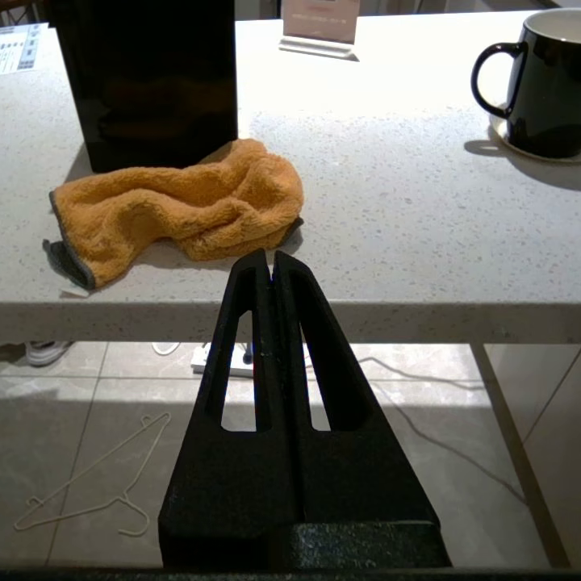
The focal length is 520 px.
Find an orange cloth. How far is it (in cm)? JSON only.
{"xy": [222, 204], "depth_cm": 34.8}
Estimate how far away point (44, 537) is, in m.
1.048
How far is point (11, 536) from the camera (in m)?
1.050
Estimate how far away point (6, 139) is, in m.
0.510
